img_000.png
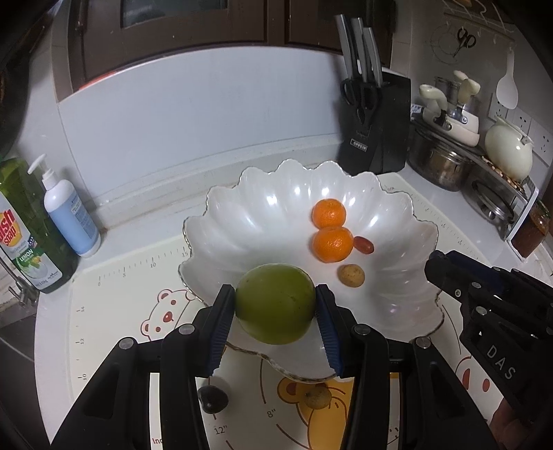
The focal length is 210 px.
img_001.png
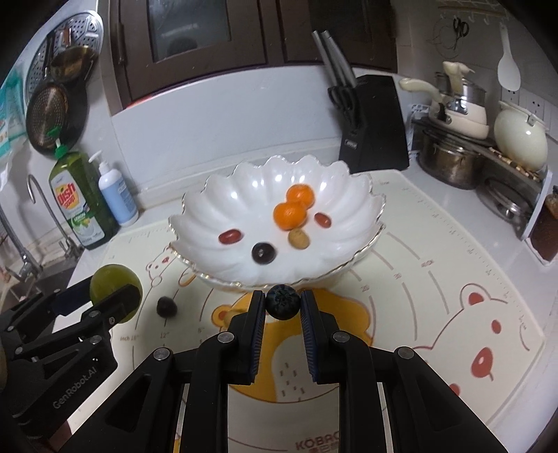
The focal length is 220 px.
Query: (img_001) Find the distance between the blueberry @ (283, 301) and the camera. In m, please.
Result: 0.116 metres.
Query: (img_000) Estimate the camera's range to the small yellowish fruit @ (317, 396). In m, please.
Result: 0.142 metres.
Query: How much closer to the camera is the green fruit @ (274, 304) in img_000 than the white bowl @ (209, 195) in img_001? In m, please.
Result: 0.243 metres.
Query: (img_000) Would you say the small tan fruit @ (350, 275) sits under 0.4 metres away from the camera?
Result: Yes.
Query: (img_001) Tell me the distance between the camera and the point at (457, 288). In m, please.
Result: 0.208 metres.
